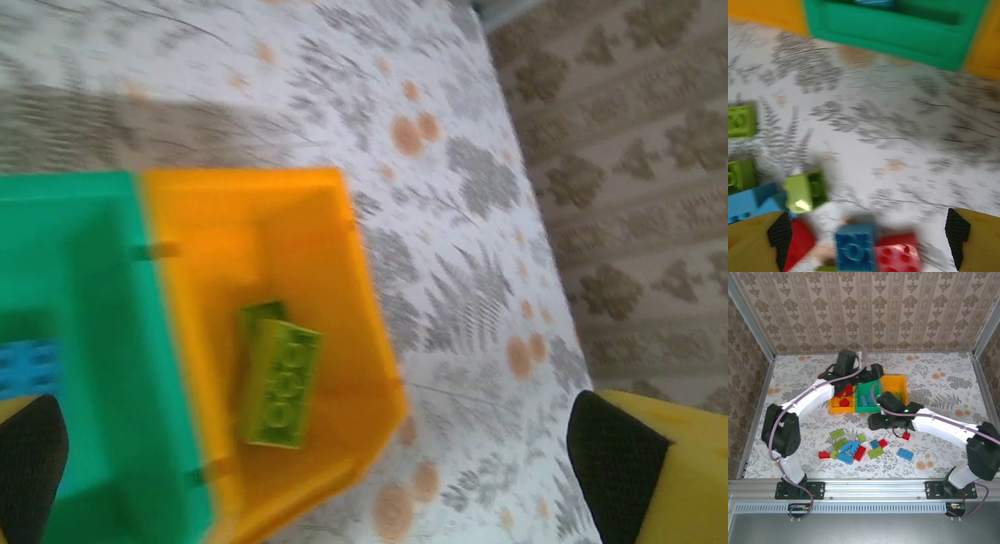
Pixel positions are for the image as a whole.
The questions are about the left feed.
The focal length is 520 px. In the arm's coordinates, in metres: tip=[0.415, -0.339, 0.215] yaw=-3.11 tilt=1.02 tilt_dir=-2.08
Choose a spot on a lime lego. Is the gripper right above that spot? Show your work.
Lime lego: at (282, 381)
Going straight down, the gripper lands at: (42, 427)
Error right in the picture ≈ 0.109 m
Error up in the picture ≈ 0.023 m
Picture right, in the arm's axes = (cos(yaw), sin(yaw)) = (cos(-3.11), sin(-3.11)) = (-1.000, -0.032)
Picture up, in the arm's axes = (-sin(yaw), cos(yaw)) = (0.032, -1.000)
Move = error right * picture right + error up * picture up = 0.109 * (-1.000, -0.032) + 0.023 * (0.032, -1.000) = (-0.108, -0.026) m
Goal = tip + move = (0.415, -0.339) + (-0.108, -0.026) = (0.307, -0.365) m
Distance to move = sqrt((-0.108)^2 + (-0.026)^2) = 0.111 m
Lined up (within 0.02 m)? 0.111 >= 0.02, so no
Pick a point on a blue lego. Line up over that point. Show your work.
Blue lego: at (15, 367)
Going straight down, the gripper lands at: (42, 427)
Error right in the picture ≈ -0.019 m
Error up in the picture ≈ 0.024 m
Picture right, in the arm's axes = (cos(yaw), sin(yaw)) = (cos(-3.11), sin(-3.11)) = (-1.000, -0.032)
Picture up, in the arm's axes = (-sin(yaw), cos(yaw)) = (0.032, -1.000)
Move = error right * picture right + error up * picture up = -0.019 * (-1.000, -0.032) + 0.024 * (0.032, -1.000) = (0.020, -0.023) m
Goal = tip + move = (0.415, -0.339) + (0.020, -0.023) = (0.435, -0.362) m
Distance to move = sqrt(0.020^2 + (-0.023)^2) = 0.030 m
Already lined up (within 0.02 m)? 0.030 >= 0.02, so no
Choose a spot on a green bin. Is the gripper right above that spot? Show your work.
Green bin: at (8, 268)
Going straight down, the gripper lands at: (42, 427)
Error right in the picture ≈ -0.027 m
Error up in the picture ≈ 0.070 m
Picture right, in the arm's axes = (cos(yaw), sin(yaw)) = (cos(-3.11), sin(-3.11)) = (-1.000, -0.032)
Picture up, in the arm's axes = (-sin(yaw), cos(yaw)) = (0.032, -1.000)
Move = error right * picture right + error up * picture up = -0.027 * (-1.000, -0.032) + 0.070 * (0.032, -1.000) = (0.029, -0.069) m
Goal = tip + move = (0.415, -0.339) + (0.029, -0.069) = (0.444, -0.408) m
Distance to move = sqrt(0.029^2 + (-0.069)^2) = 0.075 m
Lined up (within 0.02 m)? 0.075 >= 0.02, so no
